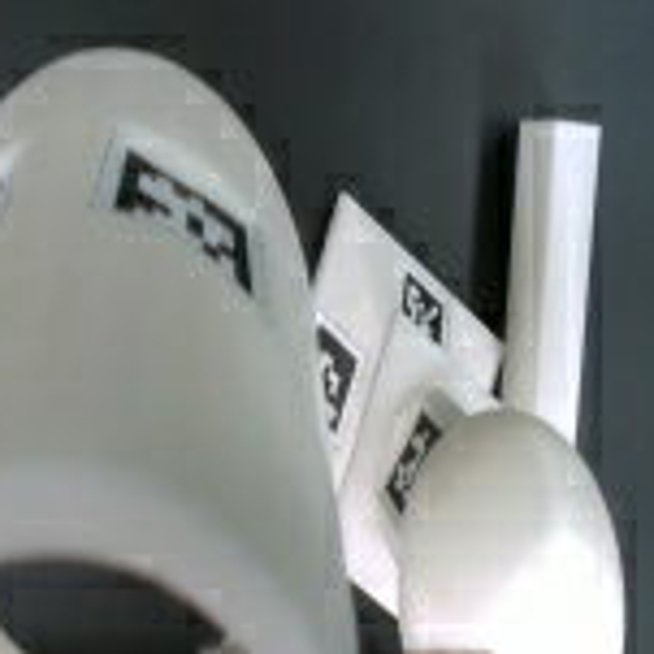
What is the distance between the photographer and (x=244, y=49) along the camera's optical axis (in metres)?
0.287

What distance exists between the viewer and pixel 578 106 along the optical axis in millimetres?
323

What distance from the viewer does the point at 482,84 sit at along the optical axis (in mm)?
312

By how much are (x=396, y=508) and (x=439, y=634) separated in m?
0.048

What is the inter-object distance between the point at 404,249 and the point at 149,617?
145 millimetres

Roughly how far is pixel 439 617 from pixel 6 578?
0.634 feet

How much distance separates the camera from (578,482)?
18.3 cm

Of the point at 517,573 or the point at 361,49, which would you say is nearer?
the point at 517,573

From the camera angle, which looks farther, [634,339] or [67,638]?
[634,339]

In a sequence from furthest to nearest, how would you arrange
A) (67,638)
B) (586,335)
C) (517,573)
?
(586,335) → (67,638) → (517,573)

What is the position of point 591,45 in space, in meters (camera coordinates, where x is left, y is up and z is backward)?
(-0.121, 0.073, -0.322)

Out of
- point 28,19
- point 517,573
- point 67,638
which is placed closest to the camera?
point 517,573

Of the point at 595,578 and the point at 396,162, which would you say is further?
the point at 396,162

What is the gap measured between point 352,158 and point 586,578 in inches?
6.12

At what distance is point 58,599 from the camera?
0.950ft

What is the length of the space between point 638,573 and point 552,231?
12.8 cm

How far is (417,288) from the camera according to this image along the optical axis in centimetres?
30.1

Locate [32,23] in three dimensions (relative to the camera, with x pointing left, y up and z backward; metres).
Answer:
(0.117, 0.068, -0.268)

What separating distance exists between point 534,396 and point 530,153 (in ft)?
0.197

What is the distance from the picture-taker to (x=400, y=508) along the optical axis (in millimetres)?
229

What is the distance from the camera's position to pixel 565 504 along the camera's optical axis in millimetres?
180

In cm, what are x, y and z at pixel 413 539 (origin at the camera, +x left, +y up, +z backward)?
(-2.5, -3.4, -19.5)

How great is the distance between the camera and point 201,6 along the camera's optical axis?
0.282 m
